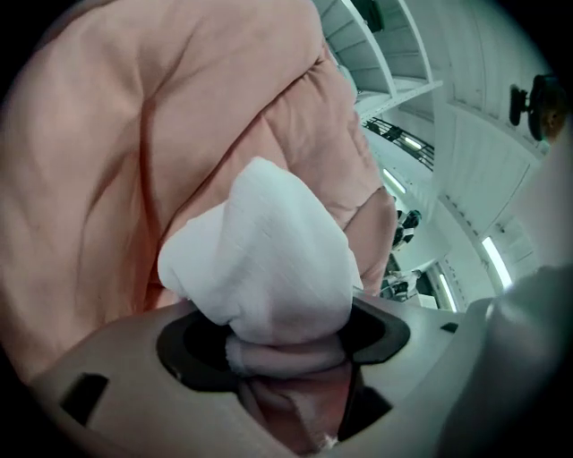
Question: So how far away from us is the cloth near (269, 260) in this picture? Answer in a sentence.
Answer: The scene depth at the cloth near (269, 260) is 6.6 centimeters.

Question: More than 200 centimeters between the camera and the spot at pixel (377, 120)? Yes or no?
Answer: Yes

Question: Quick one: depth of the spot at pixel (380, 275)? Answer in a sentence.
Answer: Measured from the camera, the spot at pixel (380, 275) is 34.1 centimeters away.

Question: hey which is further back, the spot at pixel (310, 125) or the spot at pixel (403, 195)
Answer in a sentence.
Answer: As for the spot at pixel (310, 125) and the spot at pixel (403, 195), the farther away is the spot at pixel (403, 195).

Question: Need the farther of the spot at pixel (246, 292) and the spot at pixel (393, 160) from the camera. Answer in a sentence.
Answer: Checking the spot at pixel (246, 292) against the spot at pixel (393, 160), the farther from the camera turns out to be the spot at pixel (393, 160).

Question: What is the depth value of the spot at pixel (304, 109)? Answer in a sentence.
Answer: Along the camera's viewing axis, the spot at pixel (304, 109) is 16.3 centimeters out.

